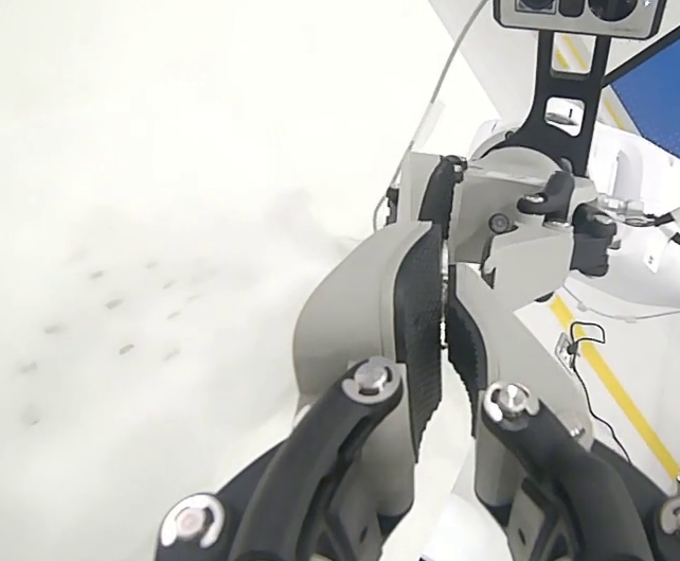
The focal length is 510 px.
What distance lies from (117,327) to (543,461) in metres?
0.26

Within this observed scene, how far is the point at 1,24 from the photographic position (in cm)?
30.5

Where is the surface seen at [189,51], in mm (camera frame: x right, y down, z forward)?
(-104, -159, 375)

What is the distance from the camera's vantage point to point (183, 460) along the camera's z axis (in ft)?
0.95

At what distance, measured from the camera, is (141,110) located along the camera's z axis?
33.9cm

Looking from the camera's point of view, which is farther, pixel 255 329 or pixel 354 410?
pixel 255 329

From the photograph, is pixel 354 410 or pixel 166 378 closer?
pixel 354 410

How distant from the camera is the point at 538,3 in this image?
0.19 meters

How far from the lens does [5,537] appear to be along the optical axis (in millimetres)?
239

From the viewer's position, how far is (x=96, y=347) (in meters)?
0.28

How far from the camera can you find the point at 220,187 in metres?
0.35

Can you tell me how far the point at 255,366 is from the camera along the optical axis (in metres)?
0.33

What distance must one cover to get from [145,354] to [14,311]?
62mm

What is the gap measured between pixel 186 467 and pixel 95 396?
0.06 meters

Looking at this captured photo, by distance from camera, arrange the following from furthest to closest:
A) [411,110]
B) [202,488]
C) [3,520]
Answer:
[411,110]
[202,488]
[3,520]

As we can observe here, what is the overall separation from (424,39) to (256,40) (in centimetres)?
24.5

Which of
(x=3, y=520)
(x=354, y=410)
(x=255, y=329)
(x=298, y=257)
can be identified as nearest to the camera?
(x=354, y=410)

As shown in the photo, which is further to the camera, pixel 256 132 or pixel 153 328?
pixel 256 132

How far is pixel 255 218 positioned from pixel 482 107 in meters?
0.39

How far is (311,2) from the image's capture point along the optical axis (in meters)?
0.47

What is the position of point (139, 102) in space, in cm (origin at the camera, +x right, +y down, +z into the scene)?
(-12.3, -11.0, 34.0)

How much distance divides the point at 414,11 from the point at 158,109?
0.38 m

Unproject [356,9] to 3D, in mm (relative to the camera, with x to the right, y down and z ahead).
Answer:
(15, -276, 515)
